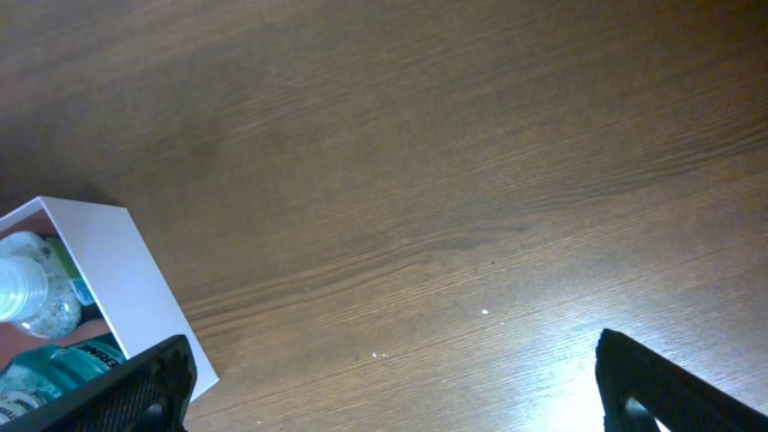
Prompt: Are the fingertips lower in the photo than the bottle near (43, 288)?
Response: Yes.

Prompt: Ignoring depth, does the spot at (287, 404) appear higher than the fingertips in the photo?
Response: No.

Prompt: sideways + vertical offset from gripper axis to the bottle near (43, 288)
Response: 22.7cm left / 8.2cm down.

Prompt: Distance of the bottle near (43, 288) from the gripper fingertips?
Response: 28.0cm.

